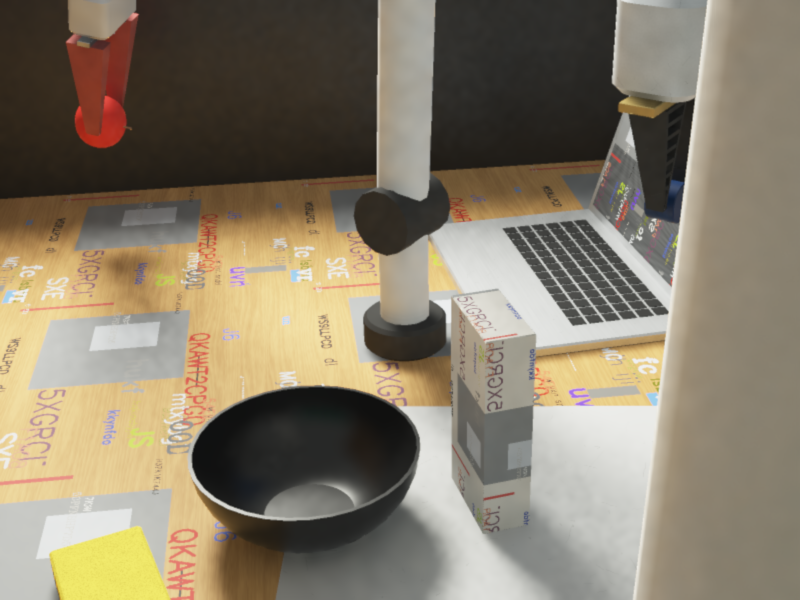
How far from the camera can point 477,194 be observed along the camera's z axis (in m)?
1.540

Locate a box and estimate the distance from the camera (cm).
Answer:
[492,408], 84.0 cm

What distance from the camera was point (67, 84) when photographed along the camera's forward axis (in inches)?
59.15

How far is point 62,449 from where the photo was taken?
1015mm

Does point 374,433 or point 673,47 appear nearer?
point 673,47

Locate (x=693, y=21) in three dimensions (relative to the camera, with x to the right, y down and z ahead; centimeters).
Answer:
(16.9, -16.0, 63.6)

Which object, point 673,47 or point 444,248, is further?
point 444,248

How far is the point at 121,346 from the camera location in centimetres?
118.3

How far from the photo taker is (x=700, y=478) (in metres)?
0.394

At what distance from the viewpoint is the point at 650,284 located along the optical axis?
1258mm

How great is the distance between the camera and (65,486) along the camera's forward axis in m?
0.965

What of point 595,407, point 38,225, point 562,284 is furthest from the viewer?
point 38,225

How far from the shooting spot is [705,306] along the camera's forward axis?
0.358 m

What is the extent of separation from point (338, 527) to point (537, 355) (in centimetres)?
38.8

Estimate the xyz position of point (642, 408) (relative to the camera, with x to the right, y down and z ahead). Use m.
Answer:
(0.230, 0.103, 1.053)

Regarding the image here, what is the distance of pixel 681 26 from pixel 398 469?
44.4 cm

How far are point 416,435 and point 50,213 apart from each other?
2.687ft

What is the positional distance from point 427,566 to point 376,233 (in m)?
0.358
